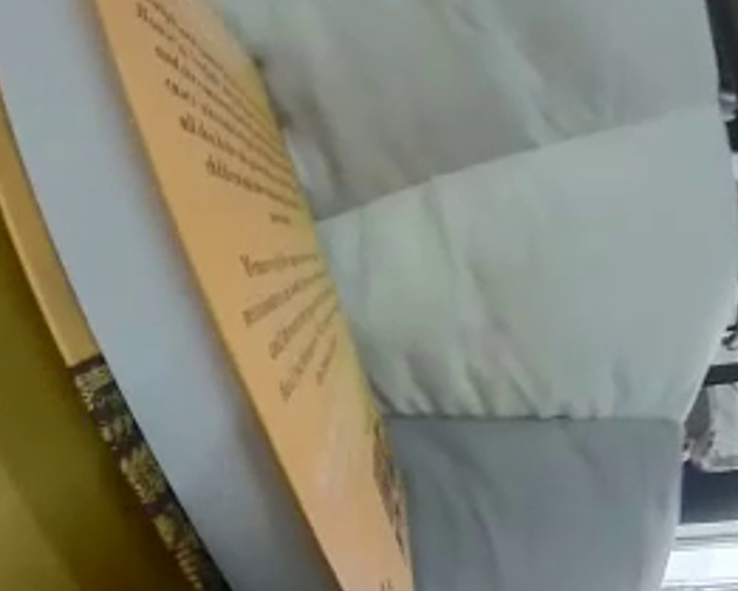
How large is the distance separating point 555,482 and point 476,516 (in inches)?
2.43

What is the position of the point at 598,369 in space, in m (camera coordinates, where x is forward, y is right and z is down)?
(0.271, 0.157, 0.045)

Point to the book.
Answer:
[216,227]

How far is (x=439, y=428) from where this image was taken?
0.271m

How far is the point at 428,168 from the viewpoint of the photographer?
260mm

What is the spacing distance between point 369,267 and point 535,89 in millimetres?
148

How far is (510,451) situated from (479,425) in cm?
2.7

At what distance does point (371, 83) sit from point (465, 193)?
83 mm

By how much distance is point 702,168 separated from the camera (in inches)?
11.19

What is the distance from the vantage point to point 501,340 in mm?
265

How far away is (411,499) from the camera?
239 millimetres

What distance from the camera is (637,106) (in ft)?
0.862

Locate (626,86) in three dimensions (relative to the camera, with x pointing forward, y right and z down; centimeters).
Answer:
(25.8, 16.5, -14.4)

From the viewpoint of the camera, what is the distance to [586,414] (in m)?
0.275

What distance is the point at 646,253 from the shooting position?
0.272 meters
